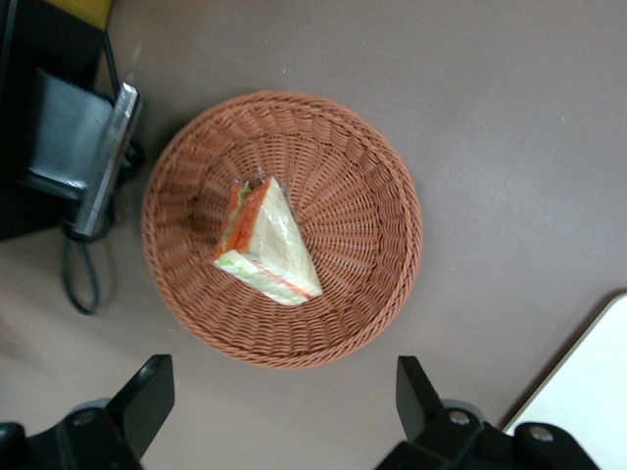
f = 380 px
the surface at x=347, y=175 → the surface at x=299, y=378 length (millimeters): 268
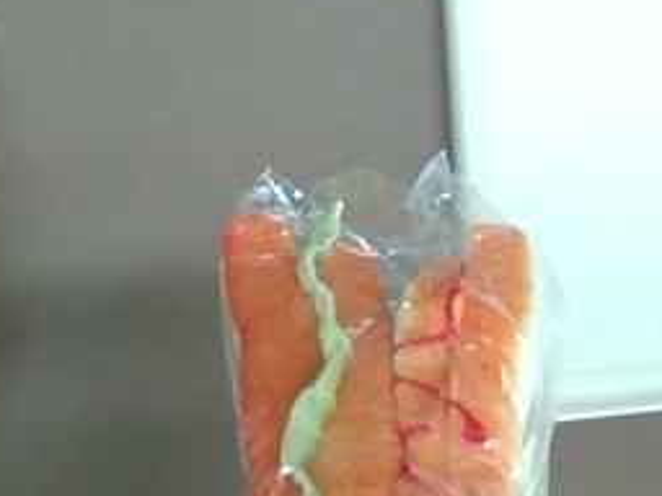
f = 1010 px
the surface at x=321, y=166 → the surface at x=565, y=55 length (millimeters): 108
